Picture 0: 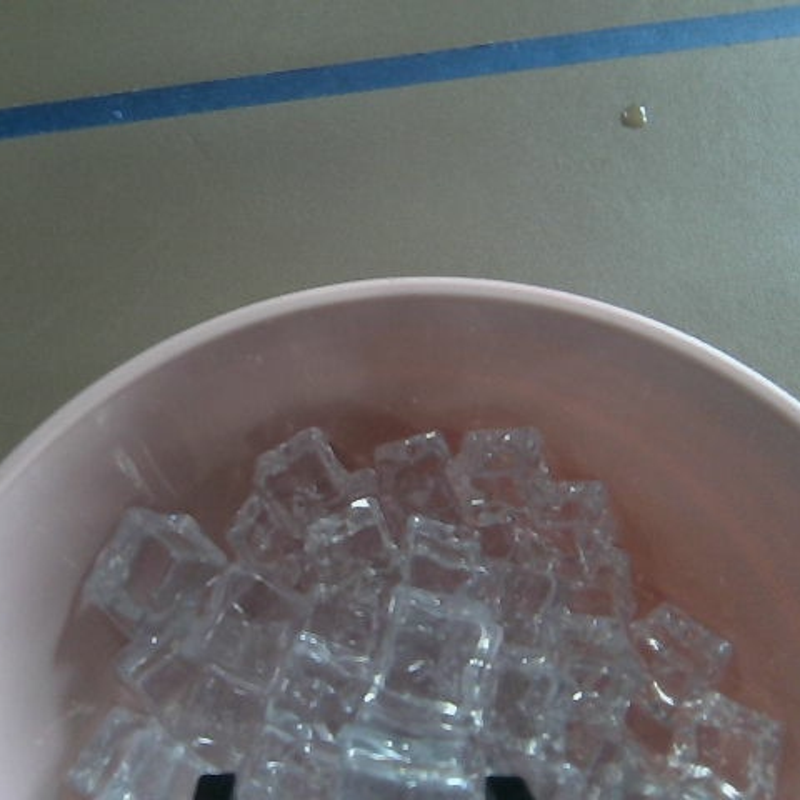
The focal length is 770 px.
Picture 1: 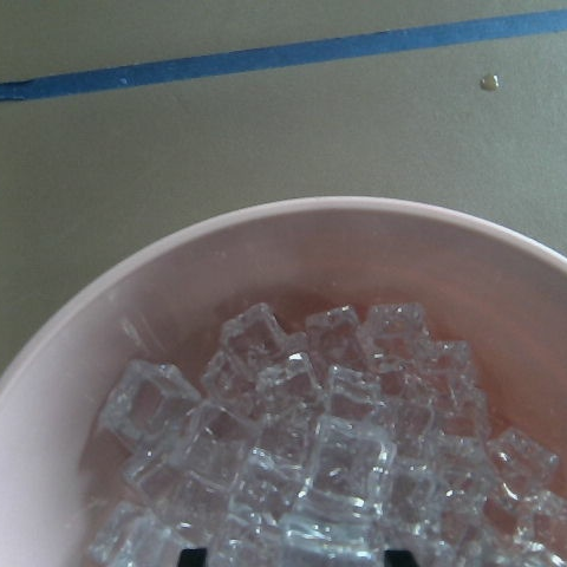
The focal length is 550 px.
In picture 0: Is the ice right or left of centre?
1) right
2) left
2
